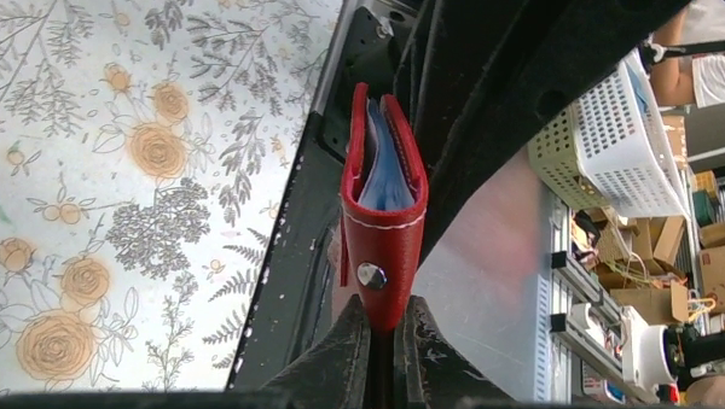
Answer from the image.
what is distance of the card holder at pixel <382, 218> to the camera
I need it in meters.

0.101 m

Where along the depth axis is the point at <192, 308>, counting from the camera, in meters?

0.371 m

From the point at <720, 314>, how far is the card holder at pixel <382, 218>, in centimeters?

422.6 cm

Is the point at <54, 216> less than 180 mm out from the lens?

no

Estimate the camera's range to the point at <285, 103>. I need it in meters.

0.490 m

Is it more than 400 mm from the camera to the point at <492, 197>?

yes

